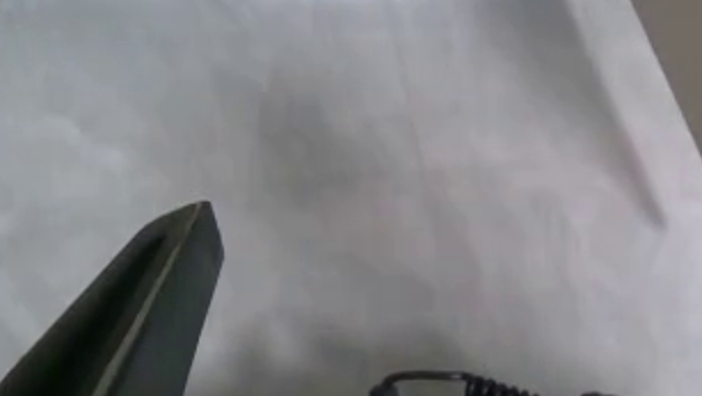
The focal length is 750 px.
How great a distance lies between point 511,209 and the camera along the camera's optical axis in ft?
2.825

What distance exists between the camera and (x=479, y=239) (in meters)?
0.841

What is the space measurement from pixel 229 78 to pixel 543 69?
377mm

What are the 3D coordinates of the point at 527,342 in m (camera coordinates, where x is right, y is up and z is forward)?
(0.202, -0.165, 0.824)

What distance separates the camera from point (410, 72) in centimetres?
89.0

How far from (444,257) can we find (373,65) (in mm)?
242

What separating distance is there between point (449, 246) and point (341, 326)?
0.501 feet

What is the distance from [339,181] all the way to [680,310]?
453mm

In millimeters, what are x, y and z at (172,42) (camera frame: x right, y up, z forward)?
(-189, 166, 843)

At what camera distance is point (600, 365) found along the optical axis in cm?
83.6

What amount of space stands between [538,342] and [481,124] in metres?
0.267

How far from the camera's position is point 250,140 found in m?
0.833

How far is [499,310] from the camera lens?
0.826m

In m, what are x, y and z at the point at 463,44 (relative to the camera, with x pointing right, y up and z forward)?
(0.138, 0.185, 0.905)

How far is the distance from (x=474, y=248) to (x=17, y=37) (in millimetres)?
524

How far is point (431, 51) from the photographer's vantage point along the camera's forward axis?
0.899 meters

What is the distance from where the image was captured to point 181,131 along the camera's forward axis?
0.819 m

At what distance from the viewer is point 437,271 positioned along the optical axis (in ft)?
2.698
